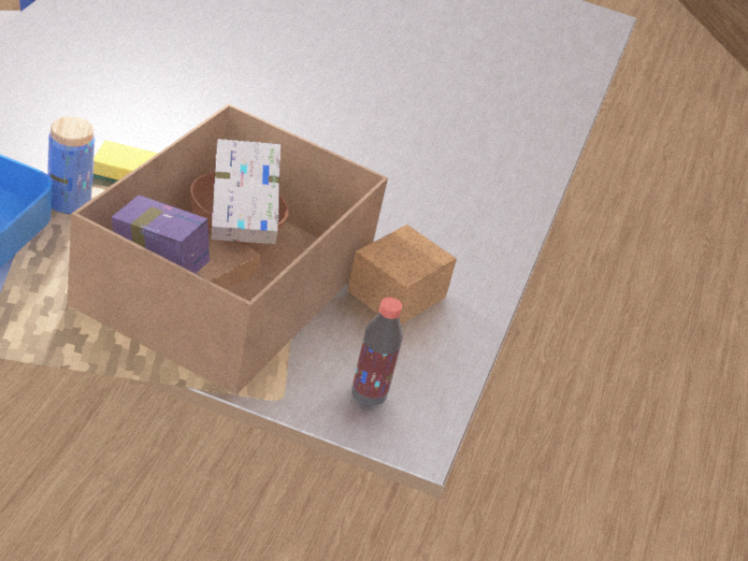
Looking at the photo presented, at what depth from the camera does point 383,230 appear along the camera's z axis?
88.97 inches

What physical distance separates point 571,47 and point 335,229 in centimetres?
115.3

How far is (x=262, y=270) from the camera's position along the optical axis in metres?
2.111

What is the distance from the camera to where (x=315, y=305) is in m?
2.034

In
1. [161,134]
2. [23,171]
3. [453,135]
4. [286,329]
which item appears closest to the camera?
[286,329]

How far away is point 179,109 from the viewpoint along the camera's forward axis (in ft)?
7.977

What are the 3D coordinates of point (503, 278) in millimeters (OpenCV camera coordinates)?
(216, -4, 2218)

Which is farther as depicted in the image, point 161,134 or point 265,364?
point 161,134

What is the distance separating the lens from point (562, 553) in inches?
108.54

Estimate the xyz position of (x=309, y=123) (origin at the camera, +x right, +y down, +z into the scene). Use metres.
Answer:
(-0.119, -0.292, 2.475)

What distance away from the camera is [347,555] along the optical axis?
264.9cm

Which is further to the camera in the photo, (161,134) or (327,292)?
(161,134)

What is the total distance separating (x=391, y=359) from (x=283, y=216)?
36.0cm

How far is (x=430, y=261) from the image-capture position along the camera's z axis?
6.822 feet

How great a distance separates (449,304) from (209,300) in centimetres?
47.1

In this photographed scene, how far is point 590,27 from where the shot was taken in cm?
299.9

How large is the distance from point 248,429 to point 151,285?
1056 mm
